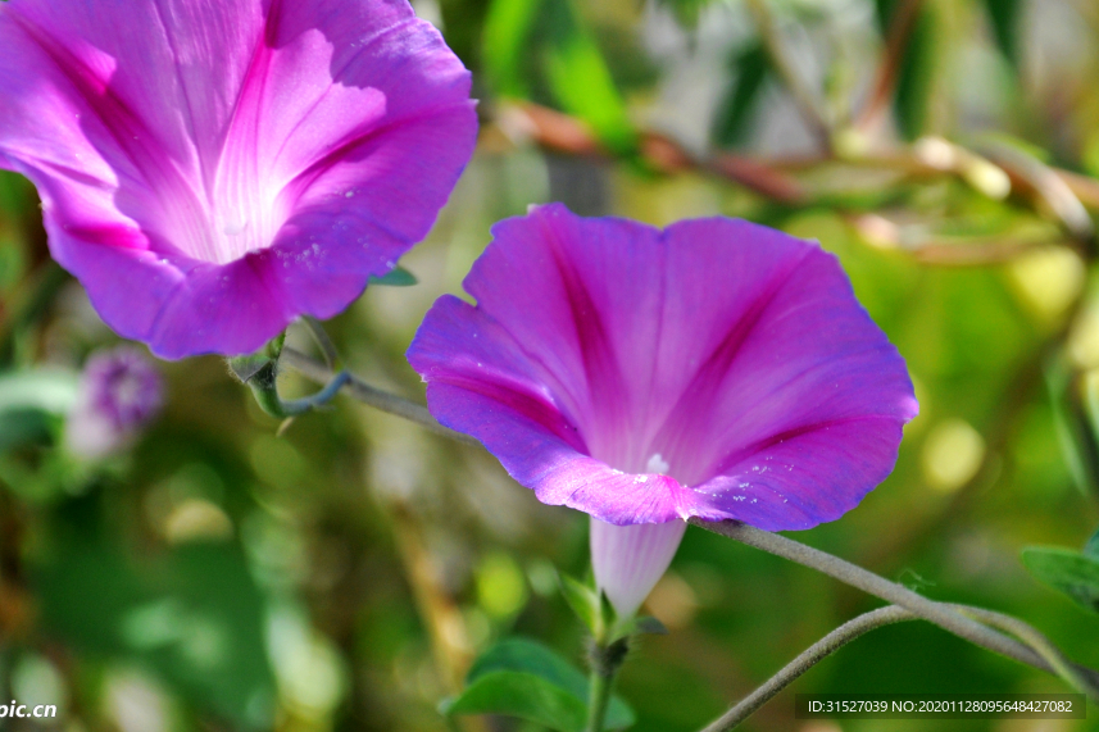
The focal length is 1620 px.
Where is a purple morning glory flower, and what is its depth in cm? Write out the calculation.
Location: (667, 378)
Opposite edges: (419, 335), (912, 417)
Apparent size = sqrt((912 - 419)^2 + (417 - 335)^2) = 500 px
Real size: about 5.9 cm
Depth = focal length * real size / apparent size = 1620 * 5.9 / 500 = 19.1 cm
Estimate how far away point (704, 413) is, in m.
0.197
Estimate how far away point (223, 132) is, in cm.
19.3
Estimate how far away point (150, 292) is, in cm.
17.4
